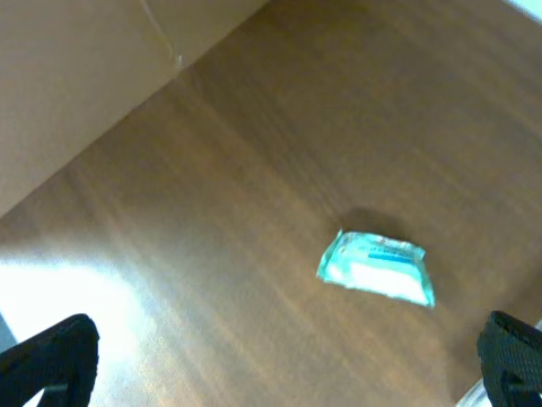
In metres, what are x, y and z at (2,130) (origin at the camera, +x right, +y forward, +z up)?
(-0.306, 0.446, 0.084)

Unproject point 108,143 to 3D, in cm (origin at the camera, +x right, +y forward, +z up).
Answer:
(-23.0, 54.5, 8.7)

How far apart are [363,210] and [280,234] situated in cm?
10.7

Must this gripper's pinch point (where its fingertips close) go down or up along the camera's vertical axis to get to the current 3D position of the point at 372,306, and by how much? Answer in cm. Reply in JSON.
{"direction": "down", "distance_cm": 8.5}

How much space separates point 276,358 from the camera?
41.7 centimetres

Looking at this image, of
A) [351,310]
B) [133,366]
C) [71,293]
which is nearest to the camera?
[351,310]

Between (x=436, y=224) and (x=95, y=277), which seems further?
(x=95, y=277)

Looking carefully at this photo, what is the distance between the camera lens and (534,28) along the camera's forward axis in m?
0.482

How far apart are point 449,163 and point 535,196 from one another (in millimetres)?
108

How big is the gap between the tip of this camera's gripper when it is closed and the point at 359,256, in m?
0.306

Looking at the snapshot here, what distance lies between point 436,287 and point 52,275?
48.2 centimetres

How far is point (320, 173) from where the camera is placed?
0.474 meters

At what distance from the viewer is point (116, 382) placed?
43.9 centimetres

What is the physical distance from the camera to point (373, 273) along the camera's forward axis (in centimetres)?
37.8

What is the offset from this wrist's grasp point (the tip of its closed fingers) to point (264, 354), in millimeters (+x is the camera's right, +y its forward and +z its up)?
(-14, 326, -139)

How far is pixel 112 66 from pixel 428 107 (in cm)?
41.2

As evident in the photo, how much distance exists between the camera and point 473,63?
48.2cm

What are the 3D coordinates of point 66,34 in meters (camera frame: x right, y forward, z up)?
(-0.220, 0.413, 0.182)

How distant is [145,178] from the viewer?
51.7cm

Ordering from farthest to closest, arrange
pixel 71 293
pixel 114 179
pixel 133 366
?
pixel 114 179 > pixel 71 293 > pixel 133 366

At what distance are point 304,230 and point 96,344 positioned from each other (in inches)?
15.19

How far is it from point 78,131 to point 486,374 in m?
0.552

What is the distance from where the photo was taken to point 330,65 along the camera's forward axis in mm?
520

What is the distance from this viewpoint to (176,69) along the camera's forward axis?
551 millimetres

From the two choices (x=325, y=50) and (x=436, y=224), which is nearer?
(x=436, y=224)

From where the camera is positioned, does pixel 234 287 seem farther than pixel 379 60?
No

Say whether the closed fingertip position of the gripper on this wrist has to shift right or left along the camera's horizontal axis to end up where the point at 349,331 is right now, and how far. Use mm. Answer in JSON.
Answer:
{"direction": "right", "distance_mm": 83}
